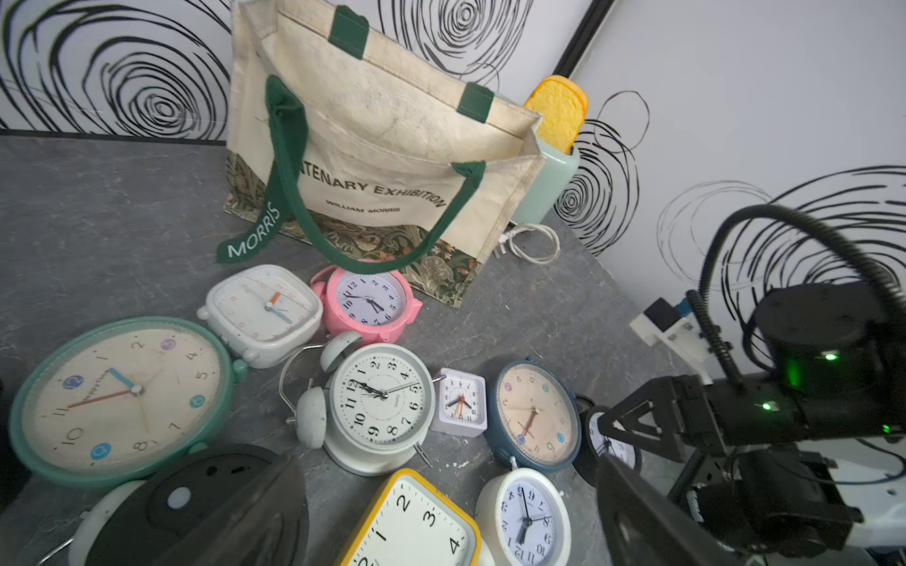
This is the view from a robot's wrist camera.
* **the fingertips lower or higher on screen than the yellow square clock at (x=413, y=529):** higher
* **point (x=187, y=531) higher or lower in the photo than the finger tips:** lower
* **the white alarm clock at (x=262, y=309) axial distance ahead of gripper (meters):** 0.215
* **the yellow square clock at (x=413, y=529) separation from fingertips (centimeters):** 23.2
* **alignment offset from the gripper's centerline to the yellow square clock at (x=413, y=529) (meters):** left: 0.031; down: 0.211
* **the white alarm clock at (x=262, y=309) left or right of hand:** left
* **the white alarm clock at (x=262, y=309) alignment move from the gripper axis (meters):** left: 0.190; down: 0.077
